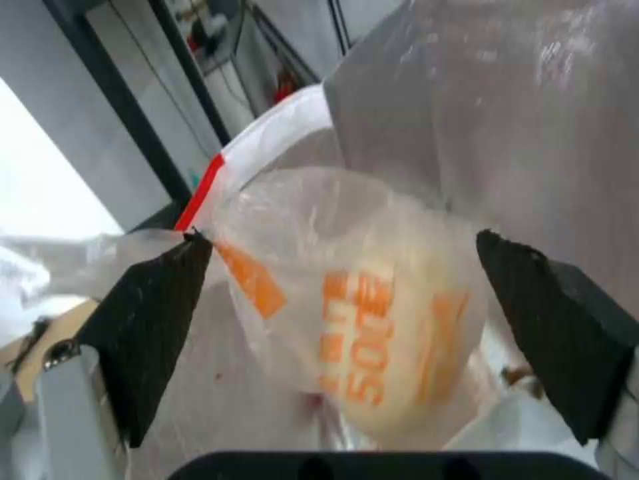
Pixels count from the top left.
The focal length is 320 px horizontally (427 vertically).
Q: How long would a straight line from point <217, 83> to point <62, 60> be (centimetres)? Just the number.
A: 108.0
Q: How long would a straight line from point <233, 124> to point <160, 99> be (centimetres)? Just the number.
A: 77.8
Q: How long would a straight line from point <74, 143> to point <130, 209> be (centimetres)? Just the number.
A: 16.7
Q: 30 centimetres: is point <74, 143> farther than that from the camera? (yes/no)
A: Yes.
